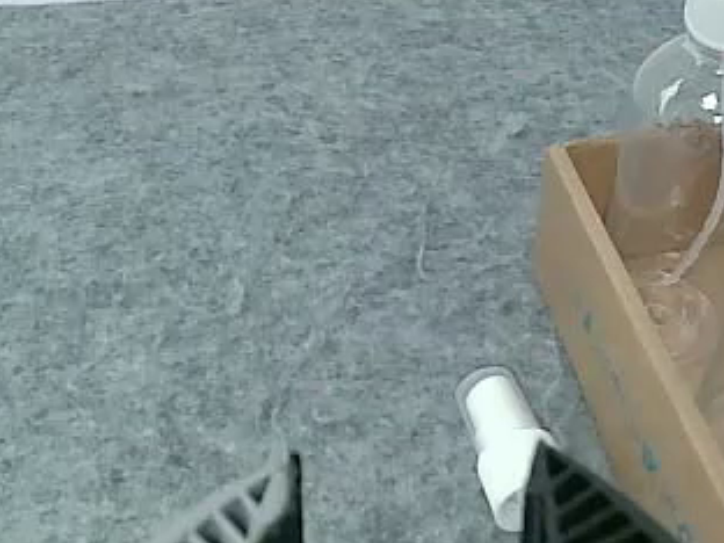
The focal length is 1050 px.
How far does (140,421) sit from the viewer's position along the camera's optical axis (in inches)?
13.37

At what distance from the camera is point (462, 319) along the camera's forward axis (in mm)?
362

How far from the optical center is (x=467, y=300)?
14.51 inches

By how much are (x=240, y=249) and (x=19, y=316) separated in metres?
0.080

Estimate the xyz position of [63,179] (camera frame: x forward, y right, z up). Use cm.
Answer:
(41.9, -11.6, 3.6)

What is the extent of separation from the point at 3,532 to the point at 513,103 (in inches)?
10.33

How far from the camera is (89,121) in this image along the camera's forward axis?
0.443 metres

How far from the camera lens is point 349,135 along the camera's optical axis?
0.433 metres

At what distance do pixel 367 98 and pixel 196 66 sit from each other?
0.079 metres

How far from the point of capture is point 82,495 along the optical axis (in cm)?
32.1

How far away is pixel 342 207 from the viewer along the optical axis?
40.3 cm

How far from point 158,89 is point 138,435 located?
0.178m

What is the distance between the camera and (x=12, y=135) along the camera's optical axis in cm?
43.9

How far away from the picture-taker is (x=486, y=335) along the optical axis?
0.356 metres

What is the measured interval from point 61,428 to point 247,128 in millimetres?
153

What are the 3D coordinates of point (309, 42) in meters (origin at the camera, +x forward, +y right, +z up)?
(0.479, -0.023, 0.103)

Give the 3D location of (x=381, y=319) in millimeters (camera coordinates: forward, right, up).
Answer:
(363, 7, -17)

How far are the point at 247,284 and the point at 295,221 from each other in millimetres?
36
